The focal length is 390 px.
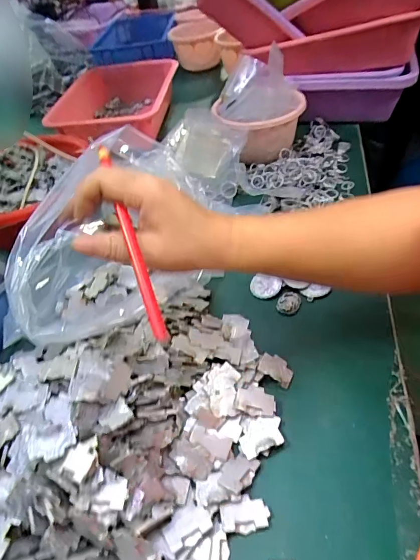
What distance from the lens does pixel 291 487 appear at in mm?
315

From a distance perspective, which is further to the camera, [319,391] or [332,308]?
[332,308]

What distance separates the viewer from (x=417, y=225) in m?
0.287

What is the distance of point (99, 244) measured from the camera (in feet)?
0.942

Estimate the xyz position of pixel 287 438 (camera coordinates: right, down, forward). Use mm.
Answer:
(67, 138, 339)

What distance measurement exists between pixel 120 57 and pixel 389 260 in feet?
3.485

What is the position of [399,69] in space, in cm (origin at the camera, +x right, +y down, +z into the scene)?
(27.4, -30.4, 56.5)

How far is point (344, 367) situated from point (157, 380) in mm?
183

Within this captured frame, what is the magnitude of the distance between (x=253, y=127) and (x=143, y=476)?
467mm

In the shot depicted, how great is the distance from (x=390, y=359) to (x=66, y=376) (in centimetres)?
30.7

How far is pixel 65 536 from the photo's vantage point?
0.274m

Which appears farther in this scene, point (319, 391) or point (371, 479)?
point (319, 391)

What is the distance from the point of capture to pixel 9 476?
292 mm

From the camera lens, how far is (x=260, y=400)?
352 mm

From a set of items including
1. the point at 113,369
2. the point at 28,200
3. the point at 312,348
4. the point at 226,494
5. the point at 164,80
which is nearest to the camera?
the point at 226,494

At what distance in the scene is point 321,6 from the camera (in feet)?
1.631

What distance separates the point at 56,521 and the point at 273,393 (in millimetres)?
203

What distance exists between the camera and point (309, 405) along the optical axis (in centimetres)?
36.2

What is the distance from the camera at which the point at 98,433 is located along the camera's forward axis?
1.024ft

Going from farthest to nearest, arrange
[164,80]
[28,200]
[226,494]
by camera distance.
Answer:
[164,80]
[28,200]
[226,494]

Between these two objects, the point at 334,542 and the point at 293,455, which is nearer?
the point at 334,542

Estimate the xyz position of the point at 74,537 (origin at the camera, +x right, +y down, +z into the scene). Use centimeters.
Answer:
(-9.6, 18.2, 27.7)

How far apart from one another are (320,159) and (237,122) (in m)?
0.143
